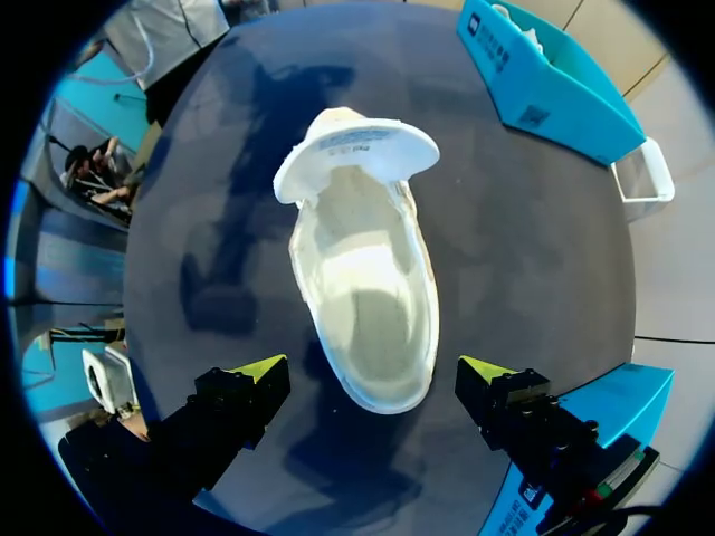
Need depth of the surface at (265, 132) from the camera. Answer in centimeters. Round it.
Its depth is about 26 centimeters.
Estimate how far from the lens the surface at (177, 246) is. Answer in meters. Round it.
Somewhere near 0.24 meters.
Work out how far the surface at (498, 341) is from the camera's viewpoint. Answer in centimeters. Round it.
That's 24 centimeters.
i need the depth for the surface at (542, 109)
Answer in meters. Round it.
0.20 meters from the camera.
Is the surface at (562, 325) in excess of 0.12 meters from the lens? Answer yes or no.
yes
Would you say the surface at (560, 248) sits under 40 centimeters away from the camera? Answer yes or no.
yes
